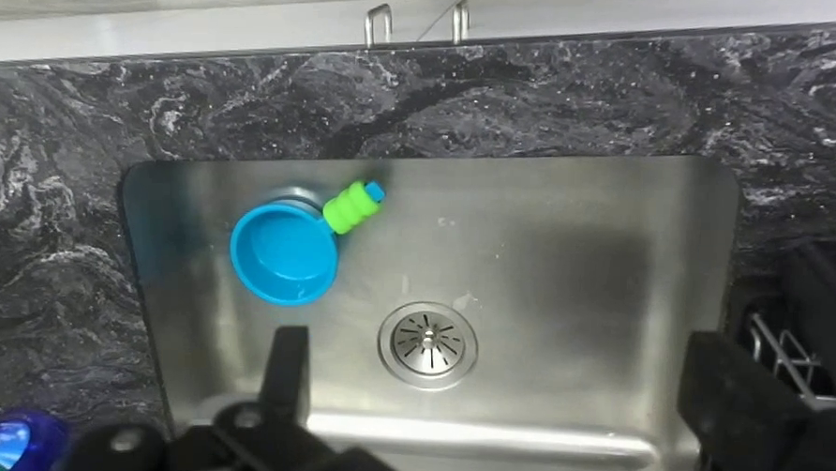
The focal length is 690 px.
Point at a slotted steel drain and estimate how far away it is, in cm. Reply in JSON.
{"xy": [425, 341], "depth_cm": 79.8}
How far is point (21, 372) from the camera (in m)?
0.74
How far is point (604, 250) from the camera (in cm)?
70.8
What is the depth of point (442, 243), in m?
0.74
